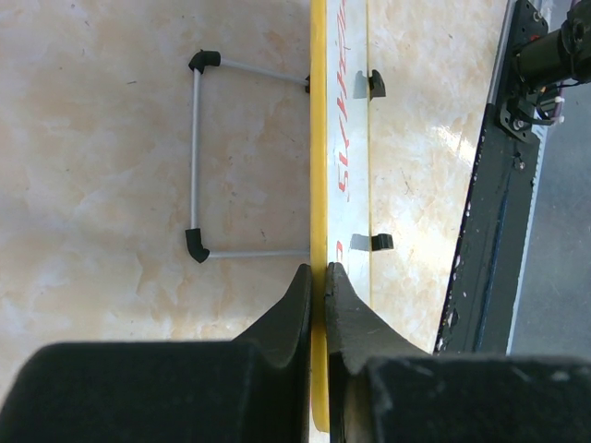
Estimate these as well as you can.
(1) From the camera, how far is the point at (251,258)?
Solution: 32.1 centimetres
(2) Compute the norm of the vector from the point at (228,151) to the point at (129,90).
Solution: 7.9 centimetres
(3) For this image, is the camera closer to the point at (527,256) or not, when compared with the point at (129,90)?
Solution: no
(4) Now find how far the point at (101,76) is from the point at (251,258).
Solution: 16.6 centimetres
(5) From where the camera stands, is the point at (424,110) or the point at (228,151) closer?
Solution: the point at (228,151)
(6) I want to know how far the point at (101,76) is from the camera.
Solution: 27.4 centimetres
